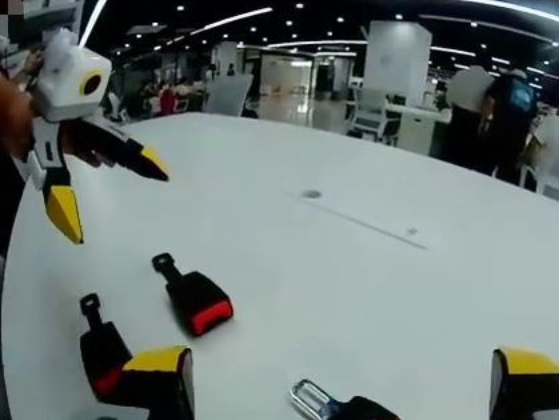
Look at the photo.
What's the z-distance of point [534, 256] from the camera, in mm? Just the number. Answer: 376
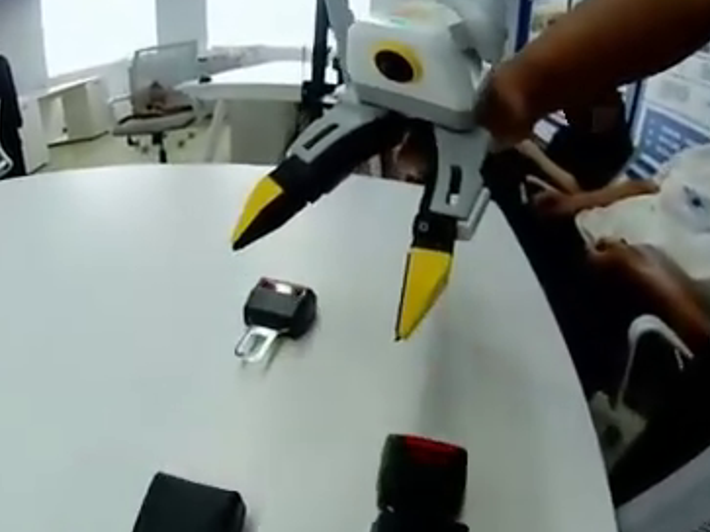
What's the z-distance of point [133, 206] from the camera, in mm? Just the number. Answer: 514
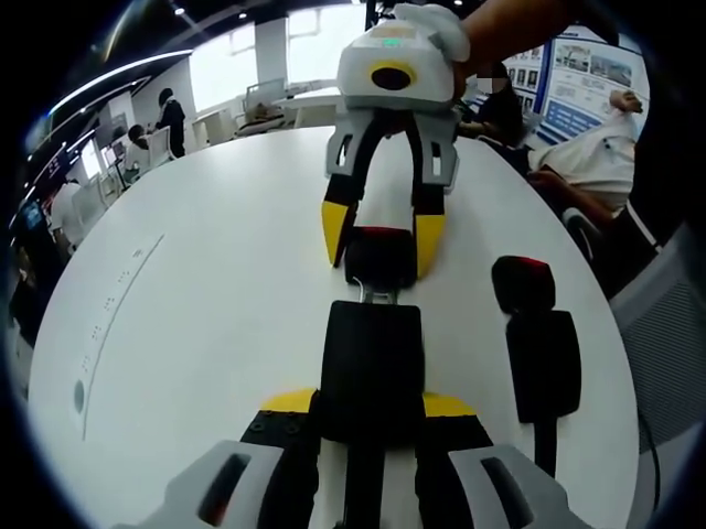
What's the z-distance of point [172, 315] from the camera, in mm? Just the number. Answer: 152
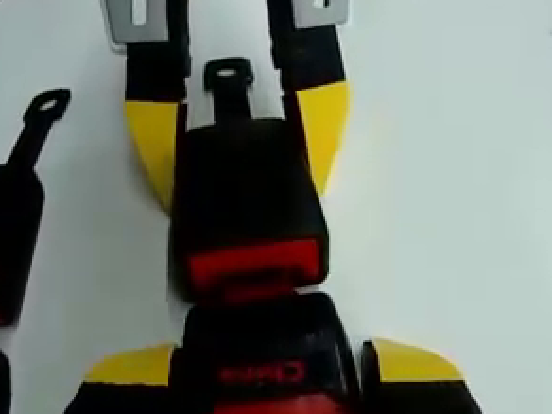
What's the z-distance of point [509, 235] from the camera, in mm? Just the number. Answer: 161
